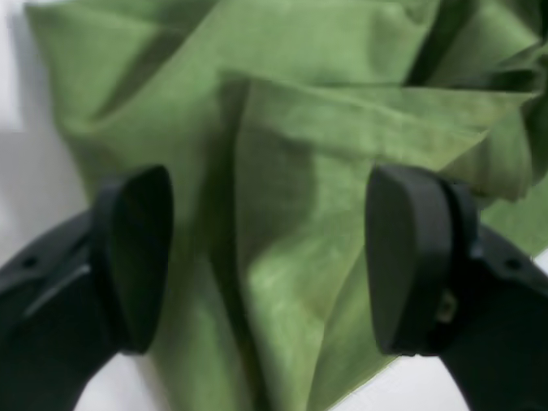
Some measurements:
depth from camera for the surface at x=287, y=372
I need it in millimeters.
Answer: 158 millimeters
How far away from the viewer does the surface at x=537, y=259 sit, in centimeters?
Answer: 21.7 centimeters
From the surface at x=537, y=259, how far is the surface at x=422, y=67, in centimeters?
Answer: 11.4 centimeters
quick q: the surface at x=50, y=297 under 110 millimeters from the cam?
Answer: yes
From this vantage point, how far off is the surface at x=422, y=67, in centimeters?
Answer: 18.4 centimeters
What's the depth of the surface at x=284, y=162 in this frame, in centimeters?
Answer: 15.5 centimeters
